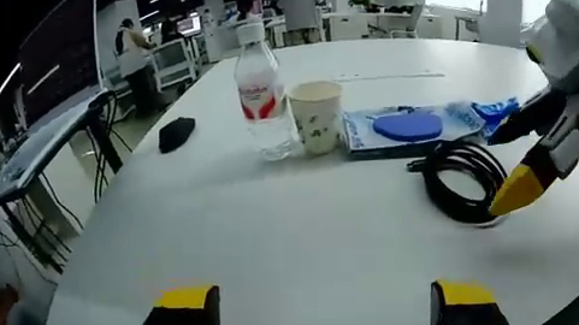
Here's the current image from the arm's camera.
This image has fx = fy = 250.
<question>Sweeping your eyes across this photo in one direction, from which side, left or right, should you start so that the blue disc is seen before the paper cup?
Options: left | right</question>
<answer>right</answer>
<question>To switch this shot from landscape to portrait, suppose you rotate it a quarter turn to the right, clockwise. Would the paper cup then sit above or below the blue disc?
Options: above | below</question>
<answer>above</answer>
